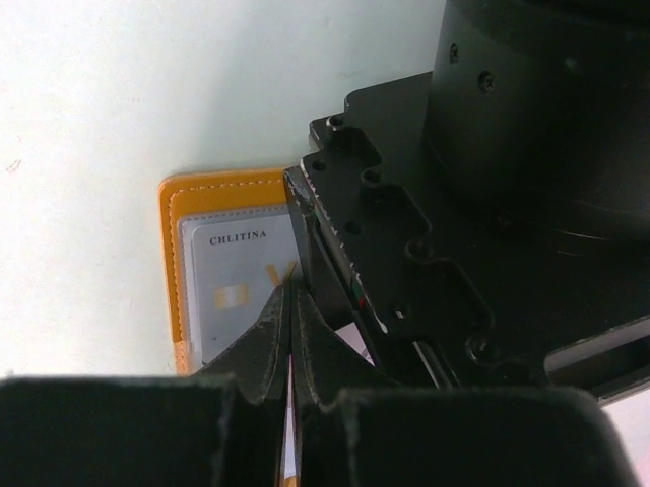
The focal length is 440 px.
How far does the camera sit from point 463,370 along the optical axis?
0.229ft

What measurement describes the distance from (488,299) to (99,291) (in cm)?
10.8

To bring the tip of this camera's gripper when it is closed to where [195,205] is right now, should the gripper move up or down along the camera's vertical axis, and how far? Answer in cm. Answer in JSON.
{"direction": "up", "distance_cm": 2.8}

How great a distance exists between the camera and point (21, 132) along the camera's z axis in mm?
100

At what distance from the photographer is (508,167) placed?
7.2cm

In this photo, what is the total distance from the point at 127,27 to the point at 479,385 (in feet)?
0.352

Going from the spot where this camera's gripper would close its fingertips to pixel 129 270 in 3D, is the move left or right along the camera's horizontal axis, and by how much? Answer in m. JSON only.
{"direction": "left", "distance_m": 0.047}

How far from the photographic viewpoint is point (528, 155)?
68mm

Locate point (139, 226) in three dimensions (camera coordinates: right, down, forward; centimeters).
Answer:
(-5.4, -0.5, 12.4)

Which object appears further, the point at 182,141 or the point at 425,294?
the point at 182,141

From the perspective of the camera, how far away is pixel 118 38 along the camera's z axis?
10.1 centimetres

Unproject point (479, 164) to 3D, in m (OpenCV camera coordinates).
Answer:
(0.026, -0.013, 0.075)

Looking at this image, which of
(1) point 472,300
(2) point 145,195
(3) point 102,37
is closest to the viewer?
(1) point 472,300

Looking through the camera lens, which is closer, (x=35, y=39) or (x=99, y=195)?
(x=35, y=39)

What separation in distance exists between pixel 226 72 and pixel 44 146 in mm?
50

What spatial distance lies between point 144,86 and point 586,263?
10.5cm

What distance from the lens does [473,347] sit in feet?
0.228

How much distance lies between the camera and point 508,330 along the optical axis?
70 millimetres

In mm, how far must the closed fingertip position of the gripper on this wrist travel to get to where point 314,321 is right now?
42

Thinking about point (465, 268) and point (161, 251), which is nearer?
point (465, 268)

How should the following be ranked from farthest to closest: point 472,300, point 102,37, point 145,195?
point 145,195, point 102,37, point 472,300

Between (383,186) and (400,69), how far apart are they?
0.238 ft

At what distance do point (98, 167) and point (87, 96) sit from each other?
0.018m

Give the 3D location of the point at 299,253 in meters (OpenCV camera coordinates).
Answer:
(-0.009, 0.003, 0.140)

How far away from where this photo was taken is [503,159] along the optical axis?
71 mm

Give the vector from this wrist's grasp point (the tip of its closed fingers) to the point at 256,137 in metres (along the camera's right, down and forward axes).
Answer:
(-0.008, -0.049, -0.019)

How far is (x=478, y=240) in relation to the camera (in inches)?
3.13
